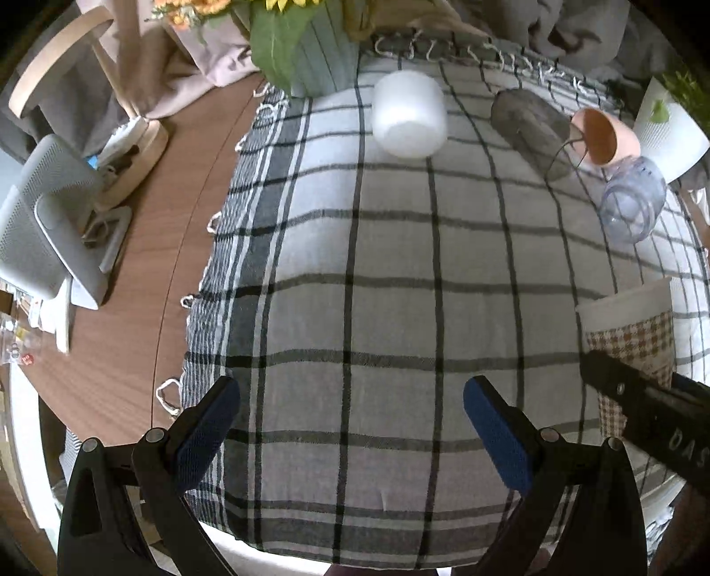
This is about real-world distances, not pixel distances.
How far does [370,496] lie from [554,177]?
12.60 inches

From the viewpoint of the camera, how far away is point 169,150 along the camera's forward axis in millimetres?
294

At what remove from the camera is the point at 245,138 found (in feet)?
0.84

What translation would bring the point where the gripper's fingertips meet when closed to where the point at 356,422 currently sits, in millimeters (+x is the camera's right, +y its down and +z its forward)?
(4, 42, 29)

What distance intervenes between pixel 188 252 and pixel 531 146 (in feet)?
1.12

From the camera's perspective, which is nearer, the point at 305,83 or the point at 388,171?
the point at 388,171

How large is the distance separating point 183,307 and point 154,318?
41 mm

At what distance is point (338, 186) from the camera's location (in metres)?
0.21

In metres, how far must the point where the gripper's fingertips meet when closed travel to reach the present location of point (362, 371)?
0.04

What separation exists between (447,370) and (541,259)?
0.12m

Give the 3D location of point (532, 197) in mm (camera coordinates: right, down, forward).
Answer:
(162, -92, 192)

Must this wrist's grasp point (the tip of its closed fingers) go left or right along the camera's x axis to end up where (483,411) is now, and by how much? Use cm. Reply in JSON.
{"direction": "right", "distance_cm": 4.9}

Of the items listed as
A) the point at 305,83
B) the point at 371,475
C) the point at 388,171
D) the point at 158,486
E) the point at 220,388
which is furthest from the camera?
the point at 305,83

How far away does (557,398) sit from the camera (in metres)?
0.14

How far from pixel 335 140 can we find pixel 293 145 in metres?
0.04

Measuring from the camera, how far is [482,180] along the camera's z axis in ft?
0.66

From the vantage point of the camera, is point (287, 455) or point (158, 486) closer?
point (158, 486)

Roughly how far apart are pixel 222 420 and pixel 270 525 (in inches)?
5.23

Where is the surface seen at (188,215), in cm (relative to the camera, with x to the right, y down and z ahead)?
(-17.1, -9.0, 23.9)

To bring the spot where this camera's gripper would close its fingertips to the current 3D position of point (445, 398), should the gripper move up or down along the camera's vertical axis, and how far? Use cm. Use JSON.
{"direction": "down", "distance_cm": 2.7}

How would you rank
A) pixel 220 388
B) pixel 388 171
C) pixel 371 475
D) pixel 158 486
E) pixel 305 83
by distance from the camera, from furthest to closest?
pixel 305 83 > pixel 388 171 > pixel 371 475 > pixel 220 388 > pixel 158 486

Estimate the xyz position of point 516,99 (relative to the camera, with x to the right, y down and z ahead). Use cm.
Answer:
(15.7, -19.2, 16.9)

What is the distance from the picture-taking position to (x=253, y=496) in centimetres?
14.9

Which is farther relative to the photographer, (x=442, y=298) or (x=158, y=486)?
(x=442, y=298)

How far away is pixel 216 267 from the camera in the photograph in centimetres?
20.7

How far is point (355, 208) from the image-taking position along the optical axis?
20.4cm

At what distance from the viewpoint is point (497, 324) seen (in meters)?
0.17
